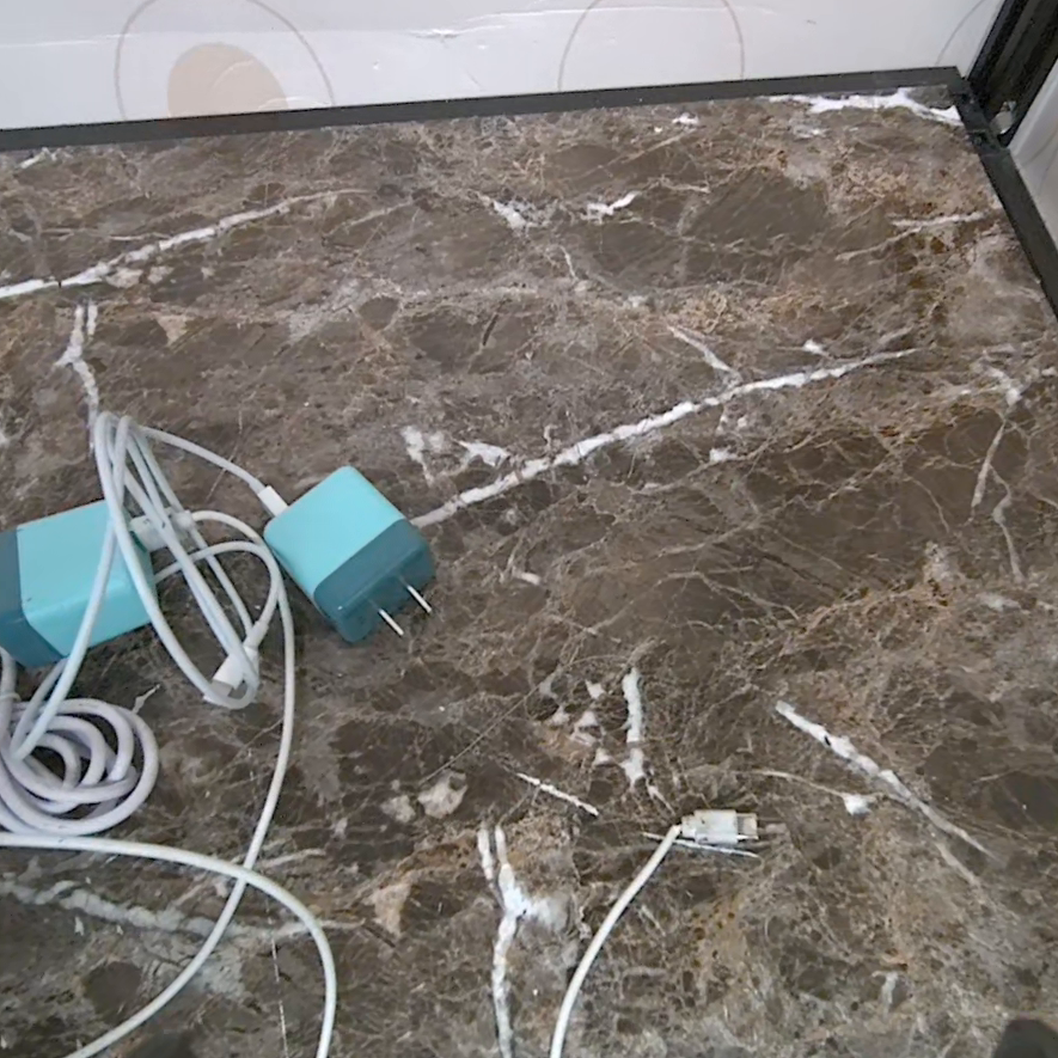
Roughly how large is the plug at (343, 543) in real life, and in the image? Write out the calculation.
Physical size ≈ 5.1 cm
Edge pixels: (302, 496), (401, 608)
Apparent size = √((401 − 302)² + (608 − 496)²) = 149 px
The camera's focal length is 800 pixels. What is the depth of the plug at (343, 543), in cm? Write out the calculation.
Distance = focal length × physical size / apparent size = 800 × 5.1 / 149 = 27.4 cm
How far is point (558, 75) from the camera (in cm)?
43.3
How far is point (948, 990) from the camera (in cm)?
26.2
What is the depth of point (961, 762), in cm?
29.1
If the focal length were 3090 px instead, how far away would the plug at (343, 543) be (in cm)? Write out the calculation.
Distance = focal length × physical size / apparent size = 3090 × 5.1 / 149 = 105.8 cm
